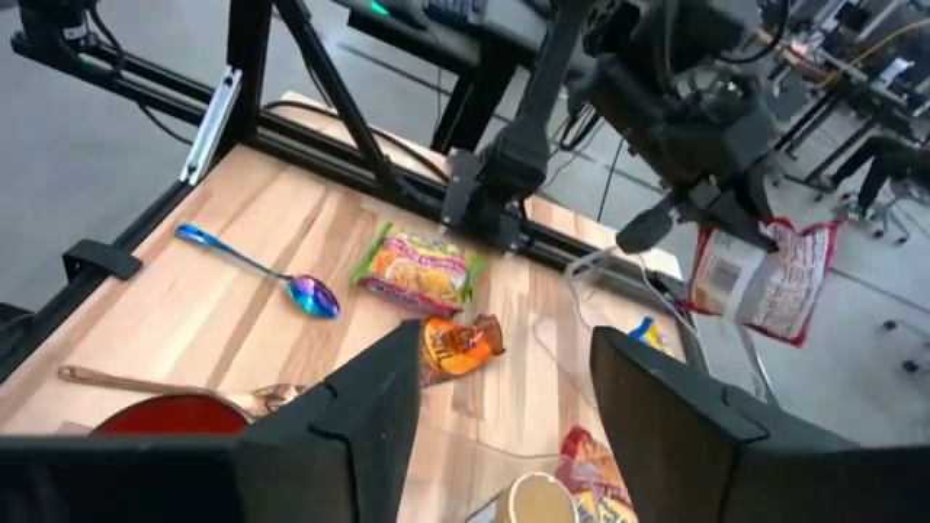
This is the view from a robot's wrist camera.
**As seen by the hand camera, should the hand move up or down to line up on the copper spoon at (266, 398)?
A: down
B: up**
A

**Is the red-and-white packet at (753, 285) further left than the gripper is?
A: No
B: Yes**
A

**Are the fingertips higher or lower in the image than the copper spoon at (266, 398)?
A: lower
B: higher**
B

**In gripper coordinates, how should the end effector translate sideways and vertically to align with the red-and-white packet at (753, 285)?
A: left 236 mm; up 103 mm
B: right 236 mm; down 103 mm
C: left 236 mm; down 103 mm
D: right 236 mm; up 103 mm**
B

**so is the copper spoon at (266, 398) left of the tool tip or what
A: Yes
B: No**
A

